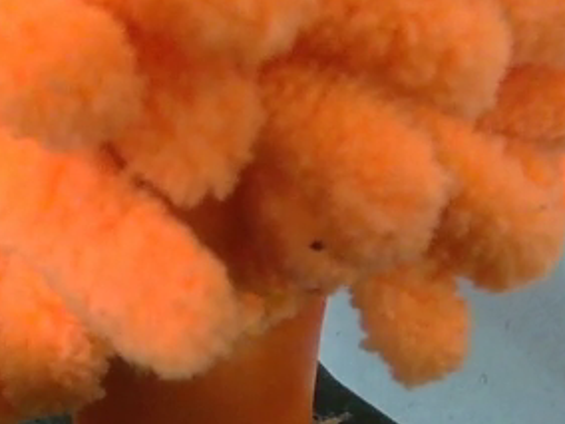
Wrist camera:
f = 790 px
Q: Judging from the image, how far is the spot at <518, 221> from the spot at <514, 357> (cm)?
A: approximately 24.0 cm
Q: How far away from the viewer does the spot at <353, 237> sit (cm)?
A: approximately 5.6 cm
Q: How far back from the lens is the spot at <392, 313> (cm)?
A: approximately 6.9 cm
